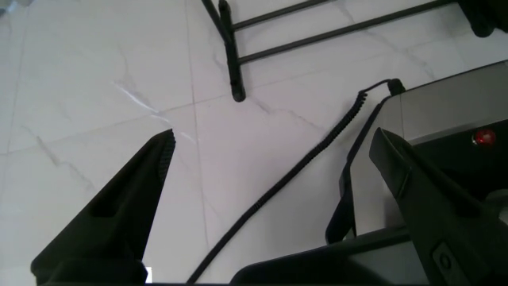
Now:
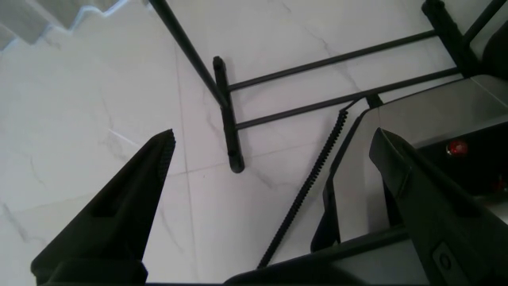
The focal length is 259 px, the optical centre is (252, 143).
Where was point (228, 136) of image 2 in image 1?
[231, 69]
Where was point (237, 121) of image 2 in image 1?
[240, 56]
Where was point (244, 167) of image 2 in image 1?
[246, 96]
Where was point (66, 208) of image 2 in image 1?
[89, 138]
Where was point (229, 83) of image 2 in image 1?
[233, 22]
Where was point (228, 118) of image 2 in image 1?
[231, 53]
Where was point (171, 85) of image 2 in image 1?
[180, 28]
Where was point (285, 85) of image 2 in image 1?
[285, 23]
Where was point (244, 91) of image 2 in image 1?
[248, 30]
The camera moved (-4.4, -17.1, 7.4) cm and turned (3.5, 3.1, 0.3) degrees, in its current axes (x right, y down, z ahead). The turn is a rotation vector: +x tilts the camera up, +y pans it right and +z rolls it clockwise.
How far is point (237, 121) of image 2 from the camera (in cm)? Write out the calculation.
Same point in image 1: (240, 56)
Lens distortion: small
Corrected for the turn = (240, 56) rotated by (-3.5, -3.1, -0.3) degrees = (226, 73)
Shift in y = 73 − 121 = -48 px
Pixels from centre = 73 − 143 = -70 px
Depth = (focal length × move down − pixels from centre × move ahead) ÷ shift = (259 × (-17.1) − (-70) × 7.4) ÷ (-48) = (-4428.9 − (-518)) ÷ (-48) = -3910.9 ÷ (-48) = 81.5 cm
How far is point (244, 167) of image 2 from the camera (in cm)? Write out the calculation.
Same point in image 1: (246, 96)
Lens distortion: small
Corrected for the turn = (246, 96) rotated by (-3.5, -3.1, -0.3) degrees = (232, 112)
Shift in y = 112 − 167 = -55 px
Pixels from centre = 112 − 143 = -31 px
Depth = (focal length × move down − pixels from centre × move ahead) ÷ shift = (259 × (-17.1) − (-31) × 7.4) ÷ (-55) = (-4428.9 − (-229.4)) ÷ (-55) = -4199.5 ÷ (-55) = 76.4 cm
